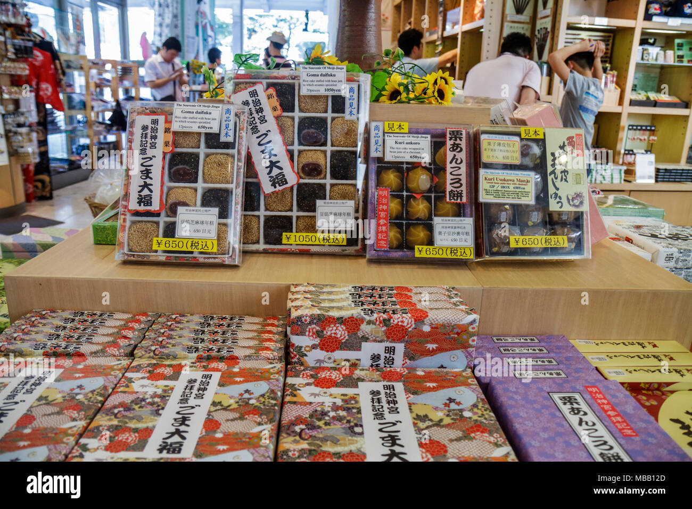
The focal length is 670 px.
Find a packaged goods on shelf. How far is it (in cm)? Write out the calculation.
Location: (405, 413)
Edge pixels: (283, 411), (499, 426)
Size in the image = √((499 - 283)² + (426 - 411)²) = 217 px
Real size ≈ 18.5 cm
Distance from the camera = focal length · real size / size in the image = 670 · 18.5 / 217 = 57.1 cm
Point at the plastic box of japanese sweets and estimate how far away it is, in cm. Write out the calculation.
Location: (302, 161)
Edge pixels: (293, 71), (312, 251)
Size in the image = √((312 - 293)² + (251 - 71)²) = 181 px
Real size ≈ 21.2 cm
Distance from the camera = focal length · real size / size in the image = 670 · 21.2 / 181 = 78.5 cm
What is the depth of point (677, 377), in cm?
65.7
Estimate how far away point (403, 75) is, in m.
0.88
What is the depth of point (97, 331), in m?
0.66
